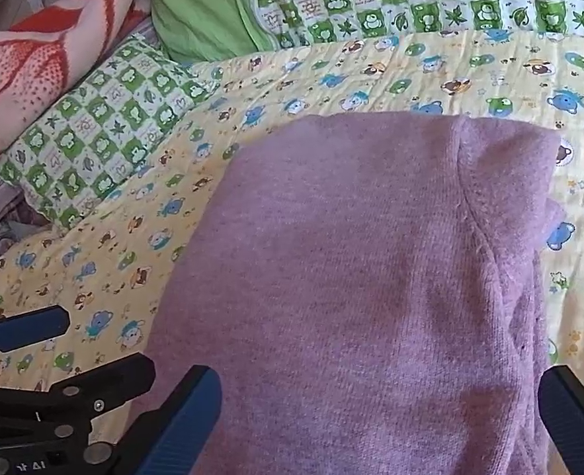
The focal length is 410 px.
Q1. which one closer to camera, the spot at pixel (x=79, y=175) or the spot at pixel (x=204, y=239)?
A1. spot at pixel (x=204, y=239)

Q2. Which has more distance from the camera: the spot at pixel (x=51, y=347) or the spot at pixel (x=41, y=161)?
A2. spot at pixel (x=41, y=161)

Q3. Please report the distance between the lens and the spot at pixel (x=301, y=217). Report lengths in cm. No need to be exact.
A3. 23

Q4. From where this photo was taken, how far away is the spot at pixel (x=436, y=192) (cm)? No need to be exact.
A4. 20

